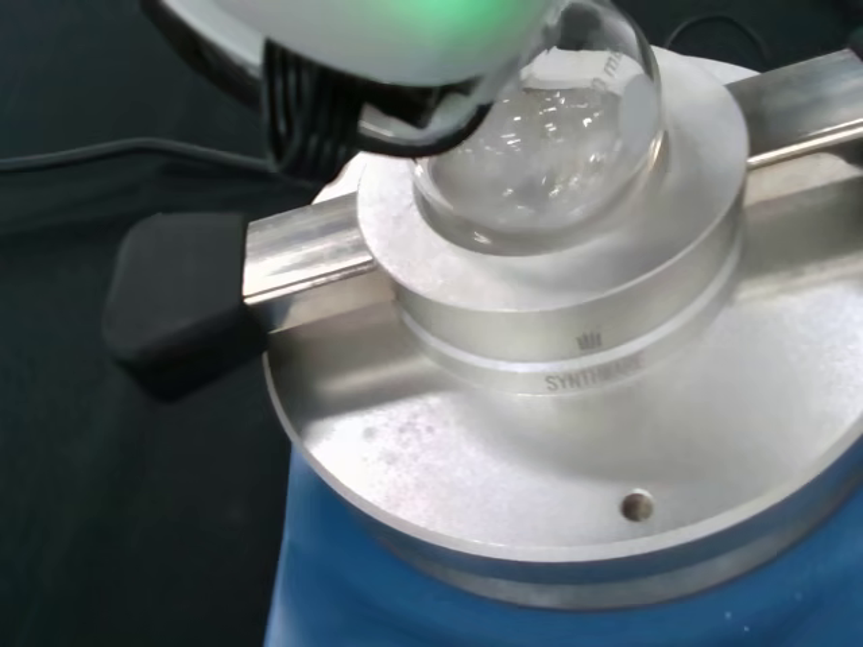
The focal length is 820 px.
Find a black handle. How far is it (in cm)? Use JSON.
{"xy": [178, 326], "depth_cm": 16.7}
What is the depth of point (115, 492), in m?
0.295
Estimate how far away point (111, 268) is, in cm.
37.1
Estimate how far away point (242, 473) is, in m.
0.287
